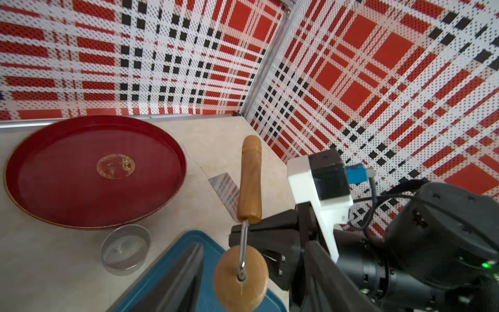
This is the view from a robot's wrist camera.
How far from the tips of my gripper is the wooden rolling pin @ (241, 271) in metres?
0.035
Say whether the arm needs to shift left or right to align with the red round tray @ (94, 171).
left
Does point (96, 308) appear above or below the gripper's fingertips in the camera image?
Below
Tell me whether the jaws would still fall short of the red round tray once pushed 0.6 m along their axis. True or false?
False
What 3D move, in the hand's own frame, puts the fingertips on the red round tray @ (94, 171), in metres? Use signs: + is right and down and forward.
[-0.342, 0.114, 0.259]
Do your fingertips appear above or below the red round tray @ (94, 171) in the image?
Below
